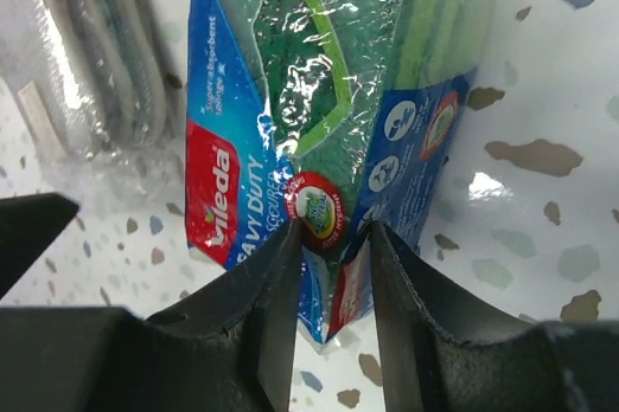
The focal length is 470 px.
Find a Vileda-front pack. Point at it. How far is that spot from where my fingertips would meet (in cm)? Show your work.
Where the fingertips would meet: pixel (335, 232), depth ≈ 14.9 cm
Vileda-front pack: pixel (337, 32), depth ≈ 11.4 cm
Ahead = object depth - fingertip depth = 11.4 - 14.9 = -3.5 cm
Right of the fingertips ≈ 0.1 cm
Down from the fingertips ≈ -5.3 cm
Distance = √(ahead² + right² + down²) = √((-3.5)² + 0.1² + (-5.3)²) = 6.4 cm
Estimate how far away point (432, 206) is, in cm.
18.6
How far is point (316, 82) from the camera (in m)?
0.121
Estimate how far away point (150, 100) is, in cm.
23.5
